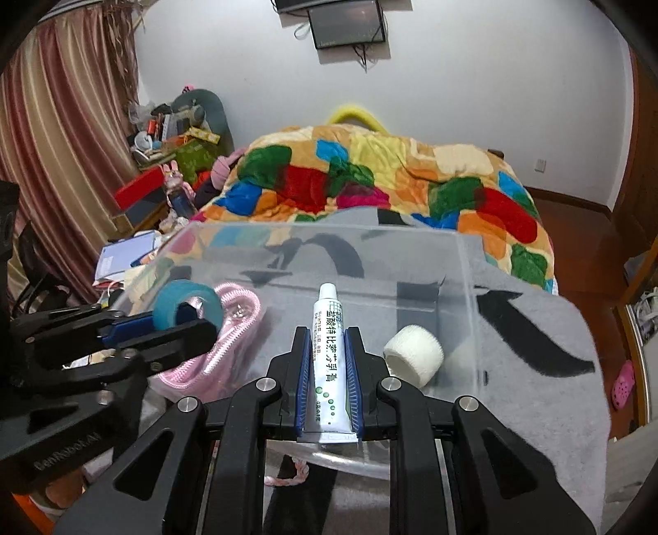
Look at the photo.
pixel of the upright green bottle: not in view
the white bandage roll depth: 141 mm
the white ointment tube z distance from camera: 105 mm
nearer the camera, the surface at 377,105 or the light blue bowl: no light blue bowl in view
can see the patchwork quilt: yes
